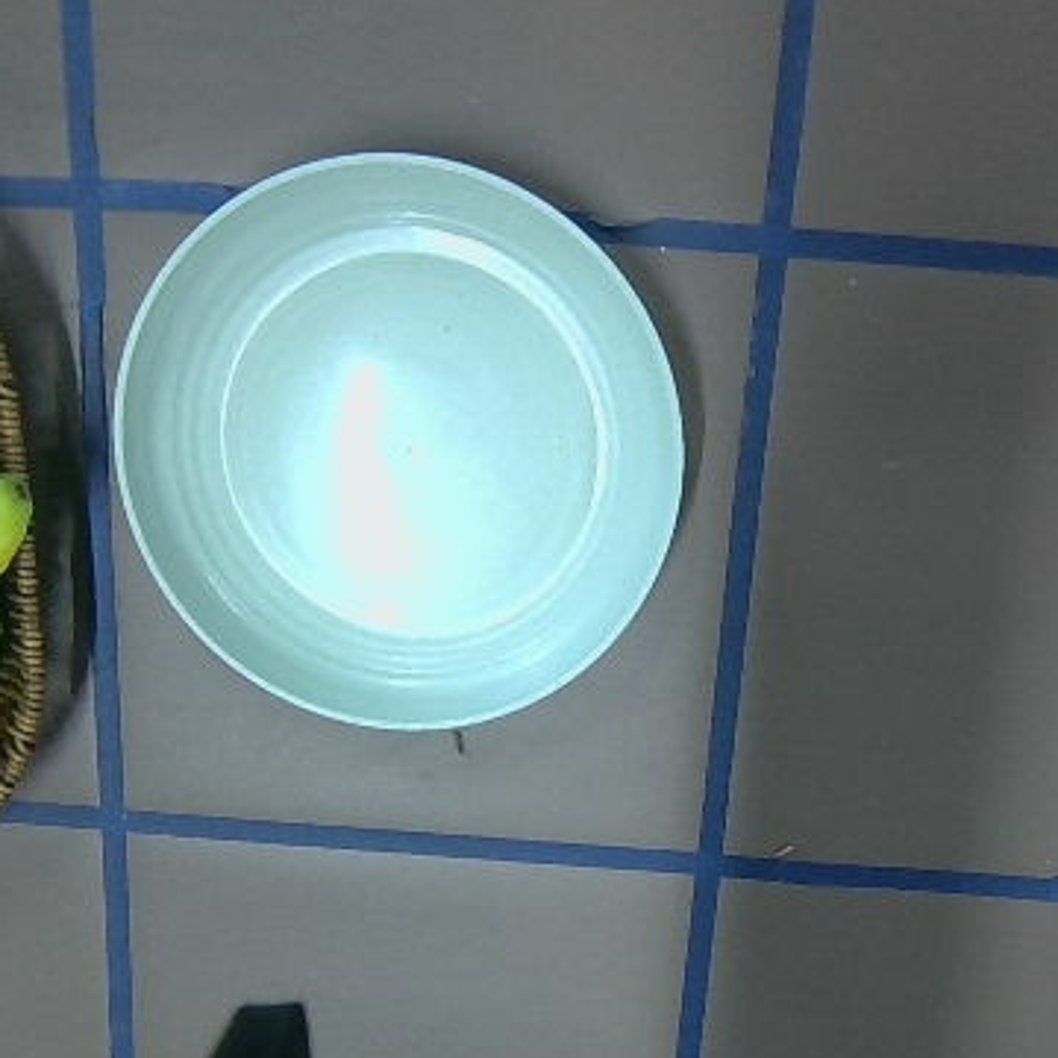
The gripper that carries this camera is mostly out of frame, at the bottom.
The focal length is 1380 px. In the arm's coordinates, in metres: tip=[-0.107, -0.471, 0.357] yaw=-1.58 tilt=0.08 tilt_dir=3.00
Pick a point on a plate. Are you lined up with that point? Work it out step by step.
Plate: at (401, 430)
Going straight down, the gripper lands at: (685, 517)
Offset right in the picture ~ -0.100 m
Offset up in the picture ~ 0.034 m
Picture right, in the arm's axes = (cos(yaw), sin(yaw)) = (cos(-1.58), sin(-1.58)) = (-0.009, -1.000)
Picture up, in the arm's axes = (-sin(yaw), cos(yaw)) = (1.000, -0.009)
Move = offset right * picture right + offset up * picture up = -0.100 * (-0.009, -1.000) + 0.034 * (1.000, -0.009) = (0.035, 0.100) m
Target = tip + move = (-0.107, -0.471) + (0.035, 0.100) = (-0.072, -0.371) m
Distance to move = sqrt(0.035**2 + 0.100**2) = 0.106 m
Lined up (within 0.02 m)? 0.106 >= 0.02, so no
